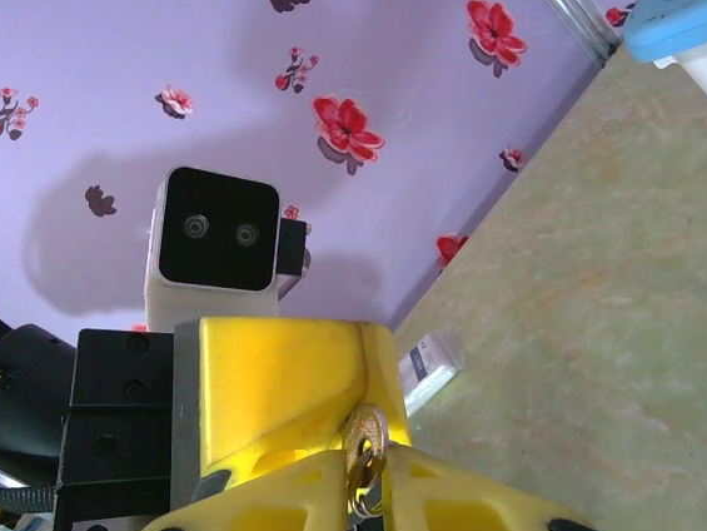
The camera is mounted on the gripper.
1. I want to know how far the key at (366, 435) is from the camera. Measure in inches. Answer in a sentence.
The key at (366, 435) appears at a camera distance of 3.7 inches.
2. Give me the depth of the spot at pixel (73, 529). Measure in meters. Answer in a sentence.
The distance between the lens and the spot at pixel (73, 529) is 0.127 meters.
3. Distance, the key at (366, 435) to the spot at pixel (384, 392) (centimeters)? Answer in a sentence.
The key at (366, 435) and the spot at pixel (384, 392) are 0.9 centimeters apart.
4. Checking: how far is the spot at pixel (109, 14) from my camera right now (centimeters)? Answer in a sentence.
In camera coordinates, the spot at pixel (109, 14) has a depth of 61.5 centimeters.
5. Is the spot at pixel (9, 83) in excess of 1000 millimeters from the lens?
nope
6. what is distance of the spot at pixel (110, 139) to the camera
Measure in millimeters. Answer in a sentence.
The spot at pixel (110, 139) lies at roughly 633 millimeters from the camera.
